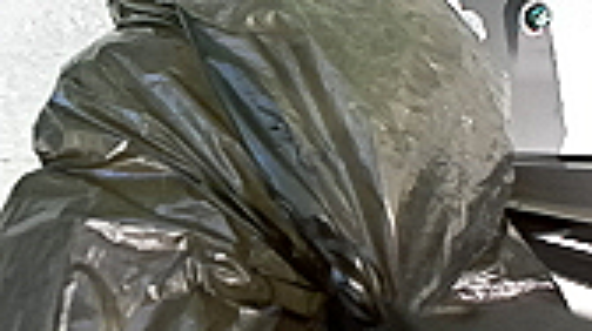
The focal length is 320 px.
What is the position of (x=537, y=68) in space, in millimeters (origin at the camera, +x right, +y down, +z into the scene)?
(408, -164, 539)

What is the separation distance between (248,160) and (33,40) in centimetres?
72.9

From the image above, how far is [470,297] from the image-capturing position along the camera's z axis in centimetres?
13.5

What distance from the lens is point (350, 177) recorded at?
0.386 feet

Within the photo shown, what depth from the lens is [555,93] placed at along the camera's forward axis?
550 mm

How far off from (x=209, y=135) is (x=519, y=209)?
8.72 inches

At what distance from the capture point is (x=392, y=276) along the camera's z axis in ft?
0.38

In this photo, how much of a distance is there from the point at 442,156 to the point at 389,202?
0.03 meters

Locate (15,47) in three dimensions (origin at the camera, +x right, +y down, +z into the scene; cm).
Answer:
(-53.8, -22.8, 61.3)

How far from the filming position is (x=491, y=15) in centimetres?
52.7

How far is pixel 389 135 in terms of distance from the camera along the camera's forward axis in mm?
123

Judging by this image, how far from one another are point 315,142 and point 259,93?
30mm

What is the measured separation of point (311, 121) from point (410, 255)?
0.06 metres

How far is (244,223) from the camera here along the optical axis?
0.13 meters

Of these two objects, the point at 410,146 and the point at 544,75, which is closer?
the point at 410,146

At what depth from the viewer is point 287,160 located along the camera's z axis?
12.2cm

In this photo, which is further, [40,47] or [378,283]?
[40,47]

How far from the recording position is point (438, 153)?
0.13 m

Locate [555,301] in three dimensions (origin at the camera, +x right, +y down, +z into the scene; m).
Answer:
(0.111, 0.058, 0.136)

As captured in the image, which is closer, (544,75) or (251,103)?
(251,103)

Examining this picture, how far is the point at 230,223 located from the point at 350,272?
50mm
